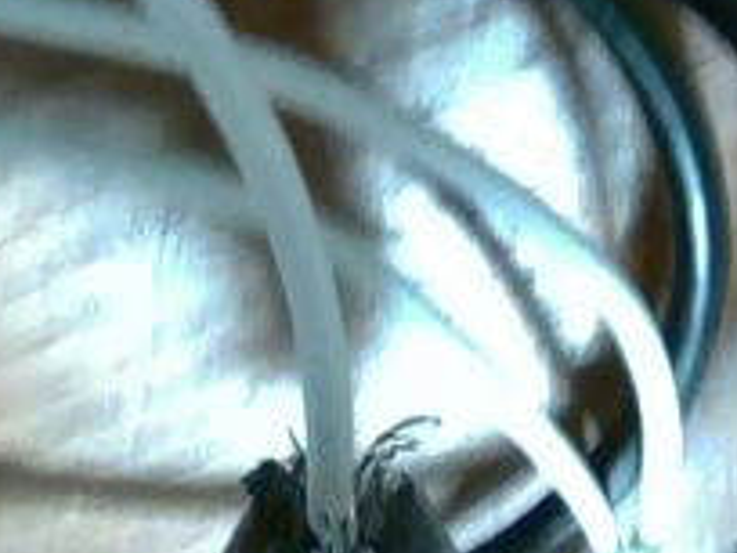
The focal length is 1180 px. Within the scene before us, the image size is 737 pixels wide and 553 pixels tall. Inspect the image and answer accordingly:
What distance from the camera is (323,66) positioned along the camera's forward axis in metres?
0.090

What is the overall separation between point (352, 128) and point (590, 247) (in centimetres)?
2.3

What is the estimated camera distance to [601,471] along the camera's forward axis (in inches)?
4.60

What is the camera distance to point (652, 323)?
0.103 meters

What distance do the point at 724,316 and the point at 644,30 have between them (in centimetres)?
3.2

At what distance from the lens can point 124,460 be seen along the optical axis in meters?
0.117

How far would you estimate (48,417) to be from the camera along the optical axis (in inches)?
4.45

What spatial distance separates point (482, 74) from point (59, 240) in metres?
0.039

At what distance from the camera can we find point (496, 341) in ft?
0.352

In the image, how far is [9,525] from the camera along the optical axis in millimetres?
122

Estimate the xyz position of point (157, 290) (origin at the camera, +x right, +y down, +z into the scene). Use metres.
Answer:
(-0.019, 0.001, 0.104)

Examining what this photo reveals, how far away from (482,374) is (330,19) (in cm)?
3.6

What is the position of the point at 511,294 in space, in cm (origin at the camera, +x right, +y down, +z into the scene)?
(1.2, 0.1, 10.4)

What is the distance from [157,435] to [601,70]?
0.055m

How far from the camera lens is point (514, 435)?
0.364 feet

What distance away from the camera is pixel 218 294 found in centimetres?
10.4

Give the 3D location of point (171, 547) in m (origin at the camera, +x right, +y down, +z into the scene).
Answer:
(-0.021, 0.028, 0.125)
